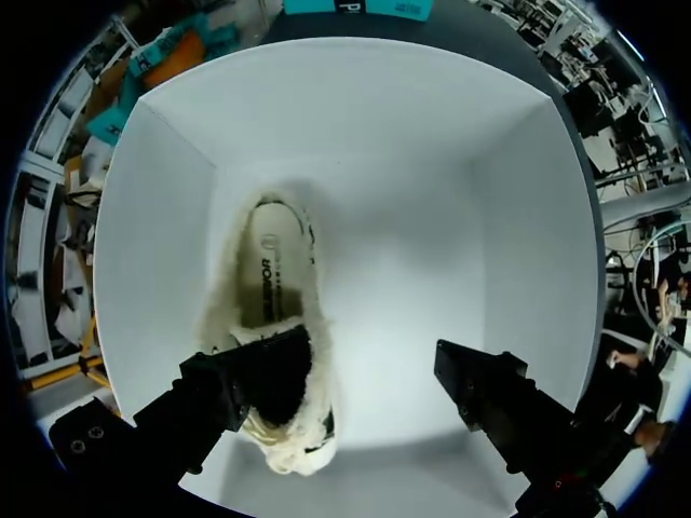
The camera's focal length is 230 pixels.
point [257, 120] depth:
141 millimetres.
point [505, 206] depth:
172 millimetres.
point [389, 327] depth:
211 millimetres.
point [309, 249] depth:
158 millimetres.
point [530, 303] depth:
145 millimetres.
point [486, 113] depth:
129 millimetres.
